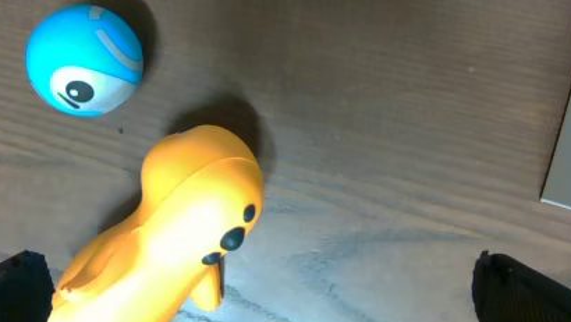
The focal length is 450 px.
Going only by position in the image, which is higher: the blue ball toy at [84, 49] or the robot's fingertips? The blue ball toy at [84, 49] is higher in the image.
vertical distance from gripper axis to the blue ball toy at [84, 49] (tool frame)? The blue ball toy at [84, 49] is 0.6 cm up.
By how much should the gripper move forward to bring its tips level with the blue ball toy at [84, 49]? Still 13.9 cm.
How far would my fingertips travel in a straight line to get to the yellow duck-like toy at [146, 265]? Around 12.9 cm to the yellow duck-like toy at [146, 265].
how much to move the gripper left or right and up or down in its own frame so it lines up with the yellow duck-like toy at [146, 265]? Aligning the claw with the yellow duck-like toy at [146, 265] in the tool frame takes 5.1 cm left and 8.1 cm down.
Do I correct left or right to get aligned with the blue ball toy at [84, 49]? Looks like left.
